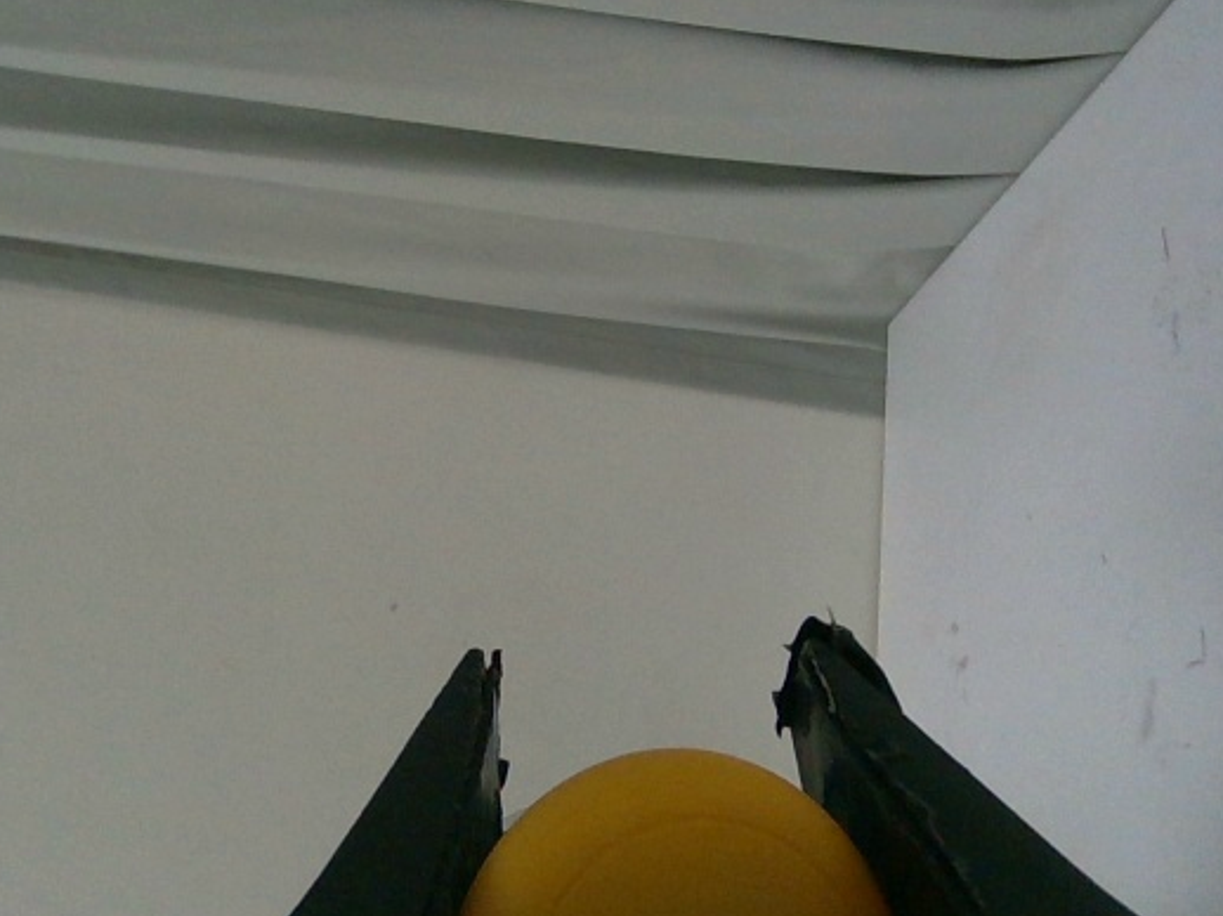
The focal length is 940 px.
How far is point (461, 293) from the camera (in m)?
0.855
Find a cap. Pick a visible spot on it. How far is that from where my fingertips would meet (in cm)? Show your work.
Where the fingertips would meet: pixel (604, 664), depth ≈ 10.0 cm
Cap: pixel (683, 881), depth ≈ 6.9 cm
Ahead = object depth - fingertip depth = 6.9 - 10.0 = -3.1 cm
Right of the fingertips ≈ 0.3 cm
Down from the fingertips ≈ 0.9 cm
Distance = √(ahead² + right² + down²) = √((-3.1)² + 0.3² + 0.9²) = 3.2 cm
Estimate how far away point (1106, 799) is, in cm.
46.7
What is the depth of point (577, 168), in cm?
64.1
